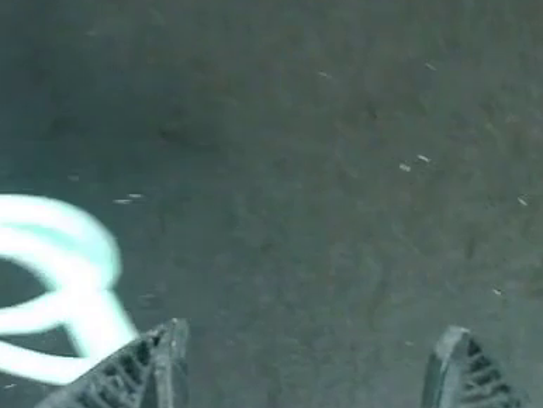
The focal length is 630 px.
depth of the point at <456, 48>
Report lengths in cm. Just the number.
21.8
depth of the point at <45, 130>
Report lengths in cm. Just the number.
22.4
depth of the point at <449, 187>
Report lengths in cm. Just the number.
21.7
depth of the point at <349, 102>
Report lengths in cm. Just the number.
21.8
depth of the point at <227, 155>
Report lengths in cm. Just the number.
22.0
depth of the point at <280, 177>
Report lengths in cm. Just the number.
21.9
